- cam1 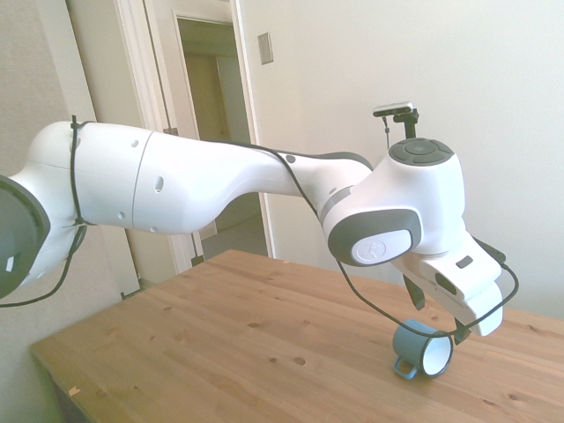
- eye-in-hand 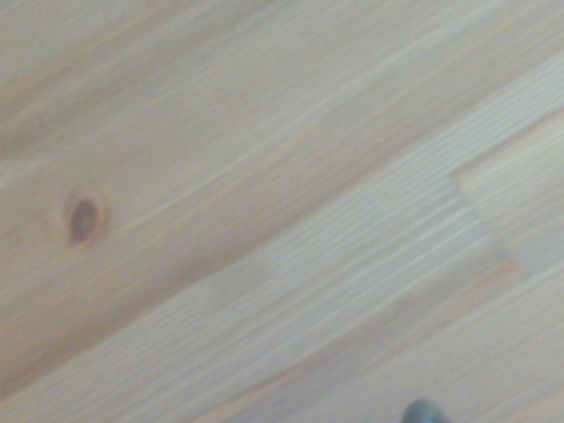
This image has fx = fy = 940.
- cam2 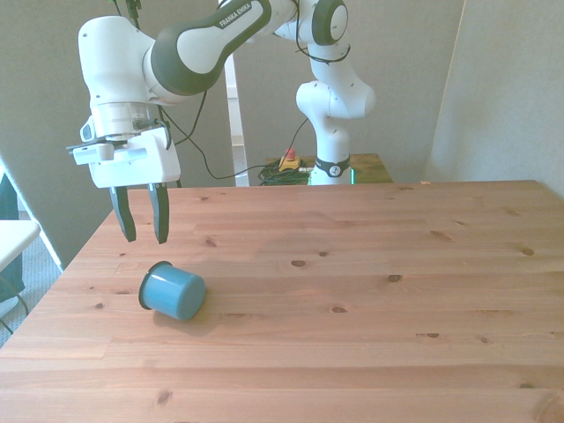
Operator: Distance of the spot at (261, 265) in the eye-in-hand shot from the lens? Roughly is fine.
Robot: 32 centimetres
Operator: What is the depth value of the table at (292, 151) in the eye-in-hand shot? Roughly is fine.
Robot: 34 centimetres
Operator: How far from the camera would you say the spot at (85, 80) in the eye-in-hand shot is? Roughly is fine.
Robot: 38 centimetres
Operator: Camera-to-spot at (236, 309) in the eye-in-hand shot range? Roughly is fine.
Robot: 32 centimetres
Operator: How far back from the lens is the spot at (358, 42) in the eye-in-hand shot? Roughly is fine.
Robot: 35 centimetres
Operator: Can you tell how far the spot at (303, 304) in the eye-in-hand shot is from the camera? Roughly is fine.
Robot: 31 centimetres
